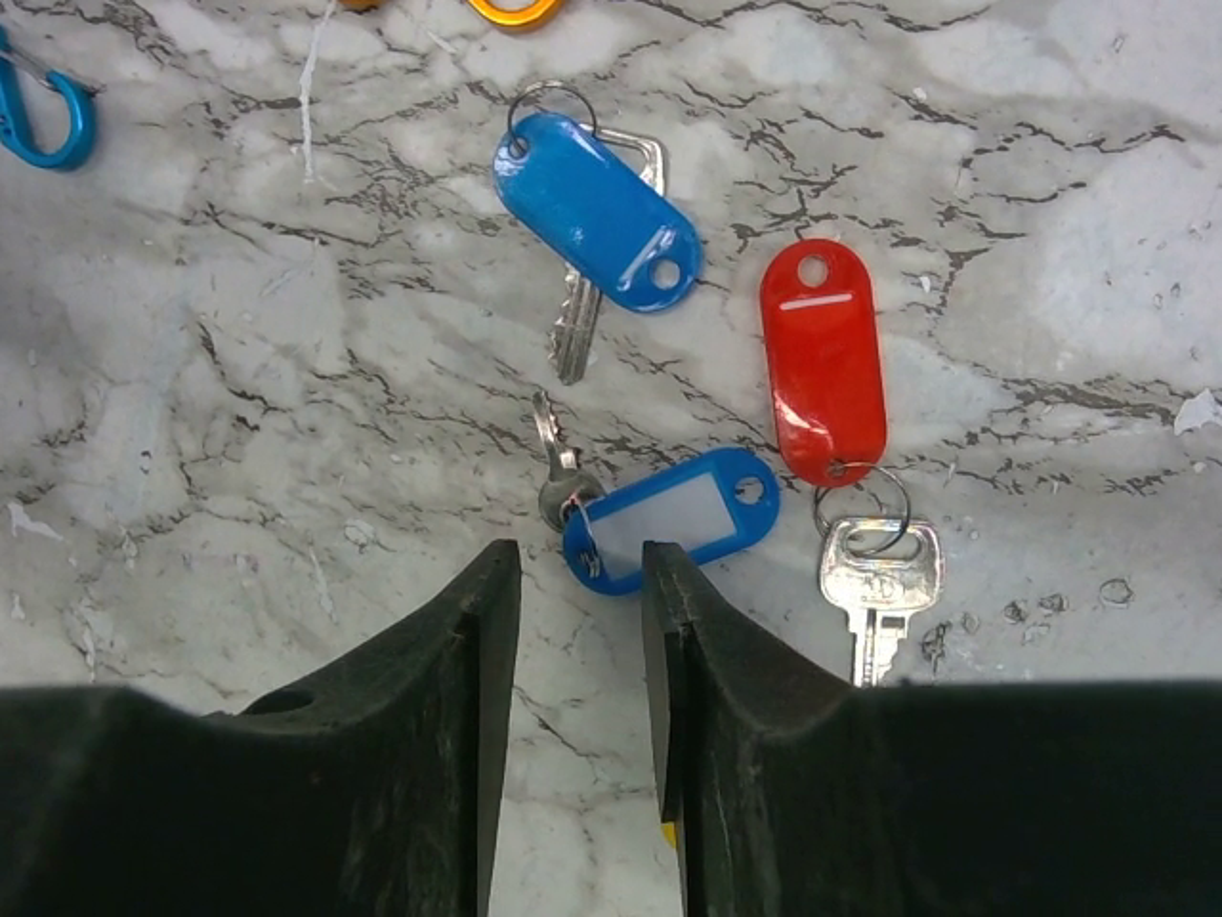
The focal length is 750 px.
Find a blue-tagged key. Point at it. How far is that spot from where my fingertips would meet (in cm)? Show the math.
Where the fingertips would meet: pixel (580, 554), depth: about 14.9 cm
Blue-tagged key: pixel (562, 182), depth: about 15.1 cm
Forward = object depth - fingertip depth = 15.1 - 14.9 = 0.2 cm
Right of the fingertips: about -0.4 cm
Down from the fingertips: about -7.4 cm
Distance = sqrt(forward^2 + right^2 + down^2) = sqrt(0.2^2 + (-0.4)^2 + (-7.4)^2) = 7.4 cm
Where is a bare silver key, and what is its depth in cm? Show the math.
Position in the image: (881, 593)
Edge pixels: (829, 601), (936, 601)
Span in pixels = 936 - 829 = 107 px
True span: about 2.2 cm
Distance from the camera = focal length * true span / span in pixels = 750 * 2.2 / 107 = 15.4 cm
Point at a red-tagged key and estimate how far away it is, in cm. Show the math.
Position in the image: (821, 339)
Edge pixels: (809, 242), (837, 485)
Span in pixels = sqrt((837 - 809)^2 + (485 - 242)^2) = 245 px
True span: about 4.8 cm
Distance from the camera = focal length * true span / span in pixels = 750 * 4.8 / 245 = 14.7 cm
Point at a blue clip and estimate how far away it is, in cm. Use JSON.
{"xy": [44, 77], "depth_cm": 17.3}
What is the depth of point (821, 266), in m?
0.147
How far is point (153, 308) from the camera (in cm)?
18.1
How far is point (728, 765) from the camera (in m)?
0.053
